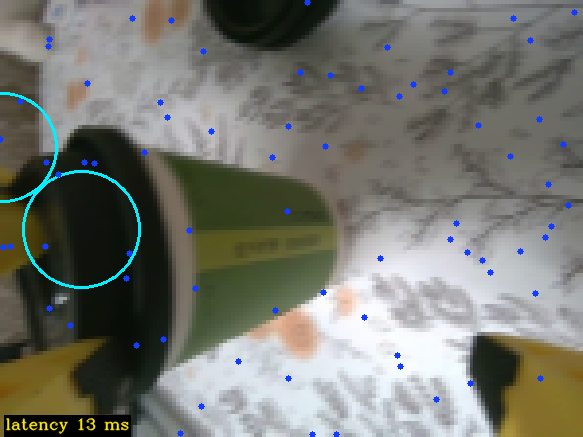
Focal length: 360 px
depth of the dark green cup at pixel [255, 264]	11.8cm
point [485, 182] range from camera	13.6cm
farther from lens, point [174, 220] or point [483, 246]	point [483, 246]
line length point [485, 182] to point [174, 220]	11.4cm
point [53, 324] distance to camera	10.7cm
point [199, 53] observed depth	25.5cm
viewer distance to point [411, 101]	15.3cm
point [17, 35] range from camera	46.4cm
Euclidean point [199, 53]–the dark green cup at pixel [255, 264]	19.9cm
